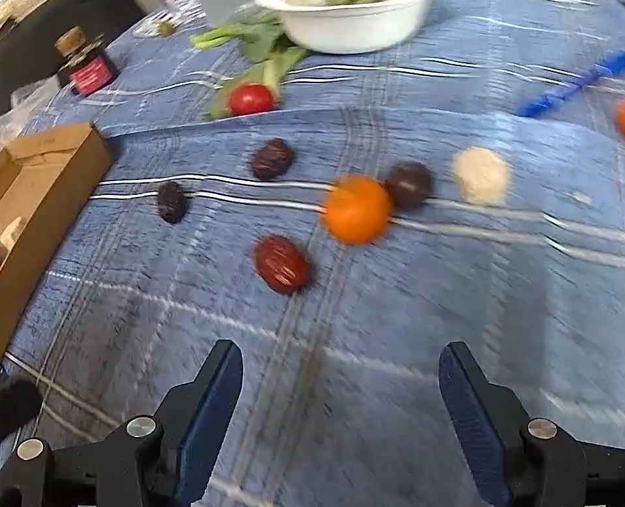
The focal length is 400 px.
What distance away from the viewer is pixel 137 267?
0.223 metres

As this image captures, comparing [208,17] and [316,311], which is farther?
[208,17]

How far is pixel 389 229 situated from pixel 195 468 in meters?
0.143

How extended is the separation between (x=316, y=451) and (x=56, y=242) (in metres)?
0.242

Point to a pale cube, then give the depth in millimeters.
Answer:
(481, 174), 173 millimeters

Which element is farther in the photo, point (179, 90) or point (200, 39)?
point (200, 39)

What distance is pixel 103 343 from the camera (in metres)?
0.199

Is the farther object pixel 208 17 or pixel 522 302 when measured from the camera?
pixel 208 17

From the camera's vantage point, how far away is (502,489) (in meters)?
0.062

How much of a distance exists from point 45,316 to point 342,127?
0.758 ft

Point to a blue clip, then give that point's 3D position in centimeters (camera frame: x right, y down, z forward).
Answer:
(574,84), at (17.0, -11.0, 20.4)

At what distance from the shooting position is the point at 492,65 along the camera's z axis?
9.42 inches

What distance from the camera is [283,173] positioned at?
23.2 centimetres

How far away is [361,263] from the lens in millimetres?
183

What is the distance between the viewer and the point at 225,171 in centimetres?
24.9

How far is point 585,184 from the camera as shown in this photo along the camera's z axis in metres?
0.167

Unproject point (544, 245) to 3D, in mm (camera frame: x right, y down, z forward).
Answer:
(104, -3, 159)

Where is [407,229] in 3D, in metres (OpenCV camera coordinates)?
(0.045, -0.011, 0.186)

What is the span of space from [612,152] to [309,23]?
21.9cm
